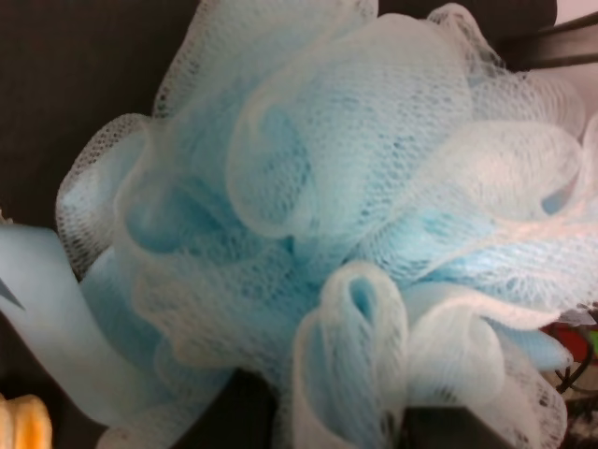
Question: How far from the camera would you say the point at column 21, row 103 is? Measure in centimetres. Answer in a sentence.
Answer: In this image, the depth of the point at column 21, row 103 is roughly 28.6 cm.

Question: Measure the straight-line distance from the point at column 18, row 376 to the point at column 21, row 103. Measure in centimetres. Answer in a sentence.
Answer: The estimated distance from the point at column 21, row 103 to the point at column 18, row 376 is 13.5 cm.

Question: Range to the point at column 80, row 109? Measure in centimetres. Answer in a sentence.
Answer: The camera sees the point at column 80, row 109 at a depth of 30.3 cm.

